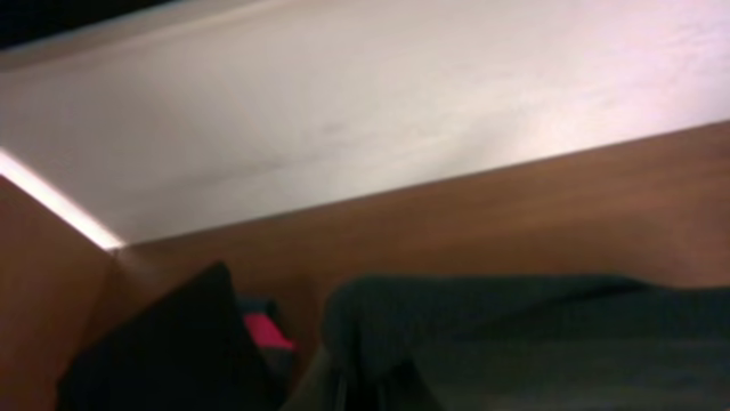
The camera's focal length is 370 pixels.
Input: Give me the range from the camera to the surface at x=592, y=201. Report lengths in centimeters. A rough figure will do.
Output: 60
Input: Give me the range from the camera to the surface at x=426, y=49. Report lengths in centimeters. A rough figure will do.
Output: 51
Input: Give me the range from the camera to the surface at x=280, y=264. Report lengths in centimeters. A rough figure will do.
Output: 66
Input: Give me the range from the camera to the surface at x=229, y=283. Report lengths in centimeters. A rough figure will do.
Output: 54
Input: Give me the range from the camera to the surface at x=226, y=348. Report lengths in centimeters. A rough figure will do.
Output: 47
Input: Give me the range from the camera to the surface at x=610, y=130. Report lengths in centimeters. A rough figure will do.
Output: 65
